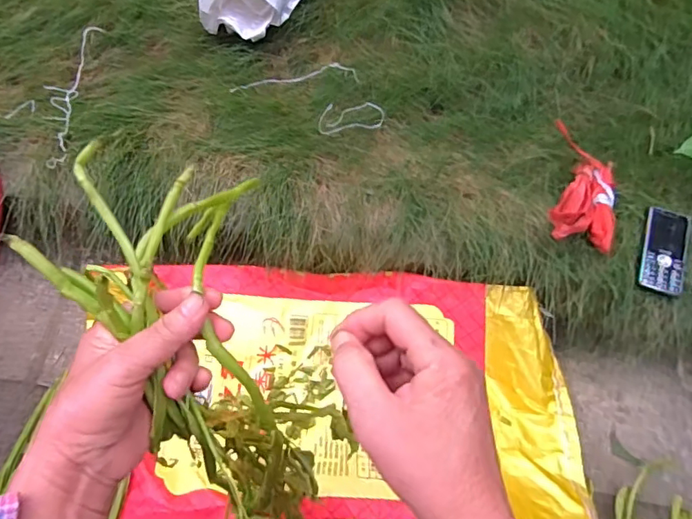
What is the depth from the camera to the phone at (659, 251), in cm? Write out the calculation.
Edges: (671, 211), (658, 293)
True size across the view ≈ 11.9 cm
Apparent size = √((671 - 658)² + (293 - 211)²) = 83 px
Focal length ≈ 510 px
Depth = focal length × true size / apparent size = 510 × 11.9 / 83 = 73.1 cm
